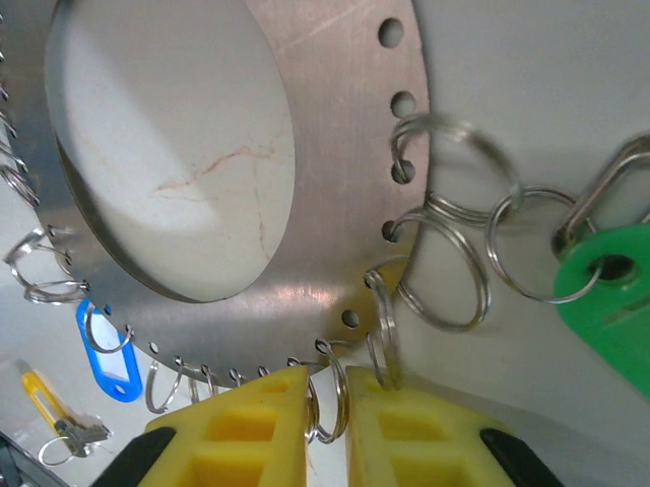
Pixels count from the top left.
Question: What's the range from the camera to the blue-headed key at pixel column 112, row 353 (centimetres)?
Answer: 15.3

Question: Distance of the blue-headed key at pixel column 112, row 353 relative to the green-headed key at pixel column 609, row 289 (centimetres)?
Answer: 15.9

Question: Which is the far one, the green-headed key at pixel column 609, row 289 or the surface at column 101, row 180?
Answer: surface at column 101, row 180

Question: How far are the surface at column 414, row 123 and the surface at column 48, row 432 from each other (centimetres)?
Answer: 29.7

Question: Quick one: depth of the surface at column 576, row 379 (centimetres)?
Answer: 7.1

Question: Depth estimate for the surface at column 242, row 32, please. Give it in centimetres.
Answer: 8.1

Question: Compute the depth of the surface at column 414, row 123 in camera coordinates. Give it in centimetres.
Answer: 6.8

Question: Give me the depth of the surface at column 363, row 406. Give it in centimetres.
Answer: 7.1

